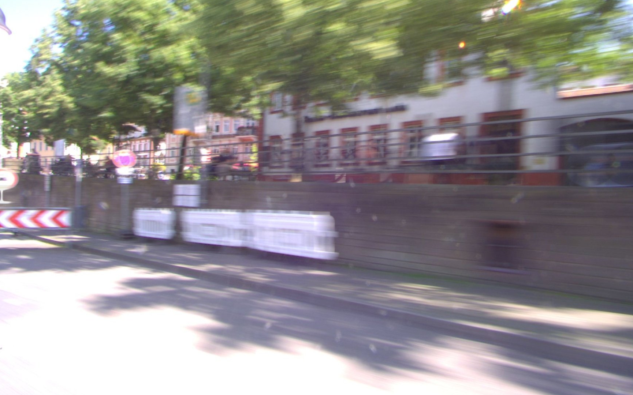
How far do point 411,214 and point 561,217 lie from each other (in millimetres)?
2263

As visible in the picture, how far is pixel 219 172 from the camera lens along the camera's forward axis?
425 inches

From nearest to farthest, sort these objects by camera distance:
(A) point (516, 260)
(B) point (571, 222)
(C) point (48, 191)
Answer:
(B) point (571, 222)
(A) point (516, 260)
(C) point (48, 191)

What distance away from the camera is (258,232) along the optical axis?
28.2 ft

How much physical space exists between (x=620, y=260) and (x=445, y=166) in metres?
3.29

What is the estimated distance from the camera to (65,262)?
28.6 ft

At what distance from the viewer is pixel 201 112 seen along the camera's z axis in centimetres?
1021

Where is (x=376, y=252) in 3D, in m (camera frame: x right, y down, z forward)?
(1.16, 1.01, 6.88)

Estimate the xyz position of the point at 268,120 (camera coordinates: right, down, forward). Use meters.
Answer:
(-3.51, -5.45, 26.55)

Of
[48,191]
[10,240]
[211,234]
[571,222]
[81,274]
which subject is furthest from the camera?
[48,191]

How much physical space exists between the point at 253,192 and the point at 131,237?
20.3 ft

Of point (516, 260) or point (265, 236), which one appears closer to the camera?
point (516, 260)

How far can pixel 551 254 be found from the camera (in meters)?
5.10

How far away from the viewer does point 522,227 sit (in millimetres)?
5413

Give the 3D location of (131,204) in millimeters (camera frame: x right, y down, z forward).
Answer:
(-6802, 258, 13335)

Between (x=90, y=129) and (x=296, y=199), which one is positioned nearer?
(x=296, y=199)

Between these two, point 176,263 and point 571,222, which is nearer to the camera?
point 571,222

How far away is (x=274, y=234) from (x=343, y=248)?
1.64 m

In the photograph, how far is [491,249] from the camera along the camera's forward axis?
5827mm

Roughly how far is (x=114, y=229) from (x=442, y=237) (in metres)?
12.9

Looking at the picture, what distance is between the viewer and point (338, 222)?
747cm

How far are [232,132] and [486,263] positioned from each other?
162 feet

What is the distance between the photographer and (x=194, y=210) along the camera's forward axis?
10.1 m
